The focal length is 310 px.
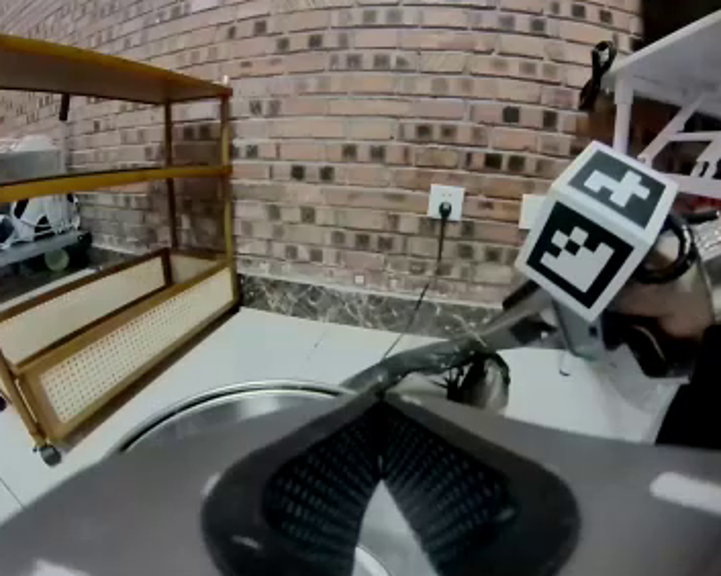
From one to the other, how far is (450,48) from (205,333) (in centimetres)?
100.9

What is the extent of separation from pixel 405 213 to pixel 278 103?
0.470m

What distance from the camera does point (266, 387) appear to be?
10.40 inches

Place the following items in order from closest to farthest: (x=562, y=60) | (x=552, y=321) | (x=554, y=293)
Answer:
(x=554, y=293)
(x=552, y=321)
(x=562, y=60)

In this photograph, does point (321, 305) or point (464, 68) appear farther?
point (321, 305)

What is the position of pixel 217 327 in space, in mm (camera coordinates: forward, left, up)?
(878, 422, -125)

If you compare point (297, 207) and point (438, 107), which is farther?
point (297, 207)

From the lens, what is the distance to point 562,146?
2.083 ft

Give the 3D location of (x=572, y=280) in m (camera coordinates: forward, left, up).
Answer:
(0.170, -0.132, 0.001)

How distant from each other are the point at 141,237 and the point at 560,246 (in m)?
1.304

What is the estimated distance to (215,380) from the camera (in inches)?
26.48

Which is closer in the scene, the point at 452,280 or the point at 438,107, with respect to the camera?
the point at 438,107

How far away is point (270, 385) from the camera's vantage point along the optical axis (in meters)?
0.266

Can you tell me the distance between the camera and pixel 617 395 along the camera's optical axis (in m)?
0.629

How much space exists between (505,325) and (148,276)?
1026 millimetres

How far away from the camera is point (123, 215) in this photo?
1022mm

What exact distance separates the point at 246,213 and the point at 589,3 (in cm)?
113.5

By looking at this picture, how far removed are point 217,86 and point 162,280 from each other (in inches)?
25.63

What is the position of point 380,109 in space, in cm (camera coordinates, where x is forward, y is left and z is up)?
(70.0, -5.0, 45.2)

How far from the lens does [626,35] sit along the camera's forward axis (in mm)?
472

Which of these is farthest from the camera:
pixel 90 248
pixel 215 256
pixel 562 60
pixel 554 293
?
pixel 90 248

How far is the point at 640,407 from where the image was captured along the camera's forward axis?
0.575 metres

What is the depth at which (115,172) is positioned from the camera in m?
0.461
